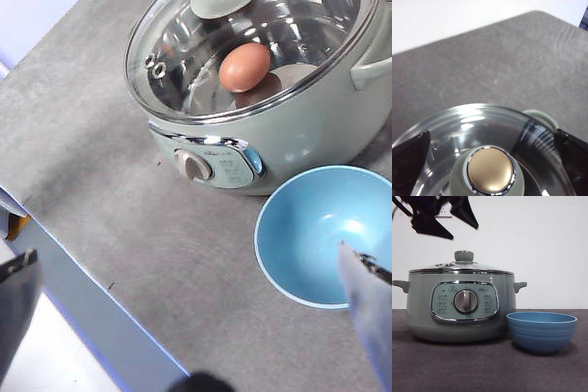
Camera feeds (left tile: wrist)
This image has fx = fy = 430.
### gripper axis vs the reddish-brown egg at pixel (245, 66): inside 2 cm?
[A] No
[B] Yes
[A]

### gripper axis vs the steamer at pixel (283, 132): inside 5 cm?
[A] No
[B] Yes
[A]

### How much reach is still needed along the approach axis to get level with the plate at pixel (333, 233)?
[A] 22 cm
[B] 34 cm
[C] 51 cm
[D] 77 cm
[A]

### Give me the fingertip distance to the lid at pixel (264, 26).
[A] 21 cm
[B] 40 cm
[B]

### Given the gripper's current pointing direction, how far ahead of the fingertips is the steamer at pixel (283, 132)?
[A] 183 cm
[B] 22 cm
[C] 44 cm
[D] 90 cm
[B]

